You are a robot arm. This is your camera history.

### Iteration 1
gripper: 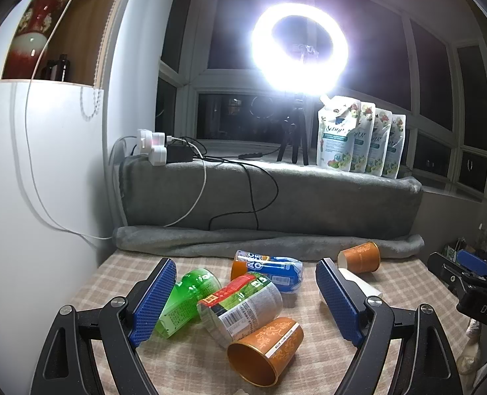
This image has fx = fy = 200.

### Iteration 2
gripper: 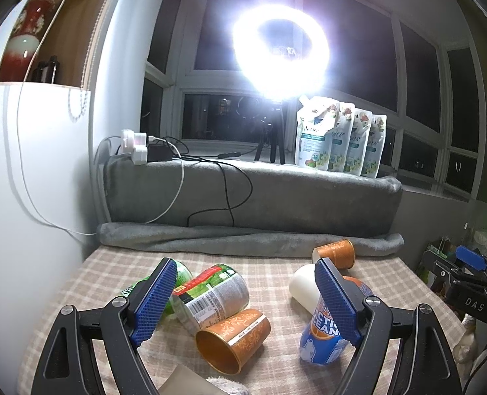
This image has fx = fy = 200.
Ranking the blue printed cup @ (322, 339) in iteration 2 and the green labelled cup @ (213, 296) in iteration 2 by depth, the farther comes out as the green labelled cup.
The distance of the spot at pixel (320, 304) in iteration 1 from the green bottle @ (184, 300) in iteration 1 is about 23.2 centimeters.
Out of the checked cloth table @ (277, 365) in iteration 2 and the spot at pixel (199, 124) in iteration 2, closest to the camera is the checked cloth table @ (277, 365) in iteration 2.
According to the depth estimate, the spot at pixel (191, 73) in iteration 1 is 99.1 centimeters from the camera.
